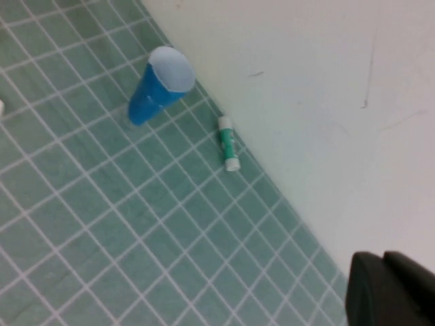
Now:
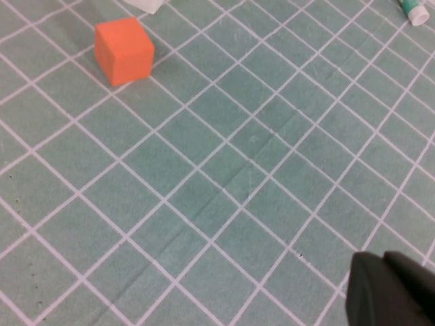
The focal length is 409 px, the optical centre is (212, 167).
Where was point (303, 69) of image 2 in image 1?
[117, 206]
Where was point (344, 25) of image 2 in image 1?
[168, 165]
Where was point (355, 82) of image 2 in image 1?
[160, 222]
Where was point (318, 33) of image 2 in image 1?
[142, 171]
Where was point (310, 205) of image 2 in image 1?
out of view
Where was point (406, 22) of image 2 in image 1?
[222, 167]
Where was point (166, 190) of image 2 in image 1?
out of view
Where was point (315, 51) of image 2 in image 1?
[134, 189]
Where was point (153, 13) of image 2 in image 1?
out of view
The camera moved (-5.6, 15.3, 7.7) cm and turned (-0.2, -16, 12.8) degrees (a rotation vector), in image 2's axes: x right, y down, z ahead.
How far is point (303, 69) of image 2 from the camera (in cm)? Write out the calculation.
In image 1: (117, 206)
Lens distortion: small
With the camera's turn undone = (117, 206) rotated by (0.2, 16, -12.8) degrees = (243, 211)
Disparity in y = 211 - 69 = 142 px
Pixels from centre = 211 - 167 = 44 px
Depth = (focal length × move down - pixels from centre × move ahead) / disparity = (409 × 15.3 - 44 × 7.7) / 142 = (6257.7 - 338.8) / 142 = 5918.9 / 142 = 41.7 cm
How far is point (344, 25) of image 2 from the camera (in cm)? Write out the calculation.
In image 1: (168, 165)
Lens distortion: small
With the camera's turn undone = (168, 165) rotated by (0.2, 16, -12.8) degrees = (283, 161)
Disparity in y = 161 - 25 = 136 px
Pixels from centre = 161 - 167 = -6 px
Depth = (focal length × move down - pixels from centre × move ahead) / disparity = (409 × 15.3 - (-6) × 7.7) / 136 = (6257.7 - (-46.2)) / 136 = 6303.9 / 136 = 46.4 cm
